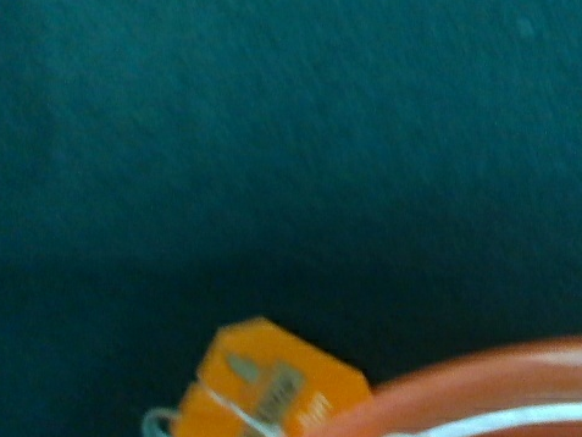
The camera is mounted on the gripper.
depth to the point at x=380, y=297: 0.120 metres
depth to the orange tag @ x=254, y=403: 0.120 metres
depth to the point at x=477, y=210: 0.120 metres
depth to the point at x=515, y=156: 0.120 metres
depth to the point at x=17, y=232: 0.124 metres
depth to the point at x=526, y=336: 0.119 metres
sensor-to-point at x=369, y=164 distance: 0.121 metres
